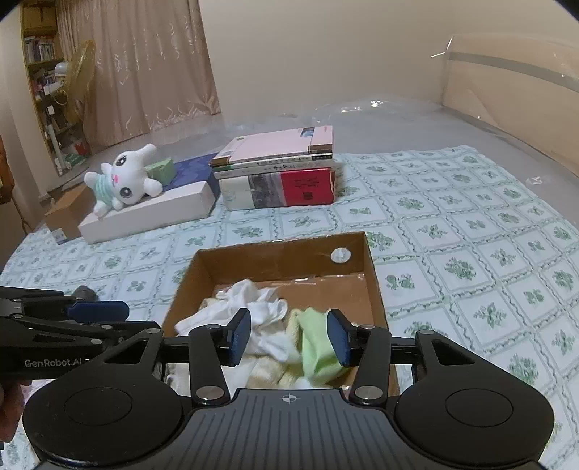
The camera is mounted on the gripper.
I need the actual distance from the light green cloth at (x=318, y=343) to the open cardboard box at (x=274, y=253), not the on-screen one. Use cm. No need to be exact.
Answer:
14 cm
How far is it from the white plush rabbit at (x=122, y=180) over to the small green box at (x=163, y=167) (cm)? No need to be exact.
Answer:
11 cm
what depth is the open cardboard box at (x=274, y=253) at
Use cm. No need to be exact.
Answer:
33 cm
Estimate the camera's range to the white plush rabbit at (x=122, y=180). Use cm. No need to be exact.
Answer:
48 cm
Compared with the white box at (x=152, y=213), is the pale yellow towel at (x=267, y=372) farther from the camera? (yes/no)
Answer:
no
What's the range from the camera to the light green cloth at (x=318, y=343) (cm)? No need to be exact.
Answer:
22 cm
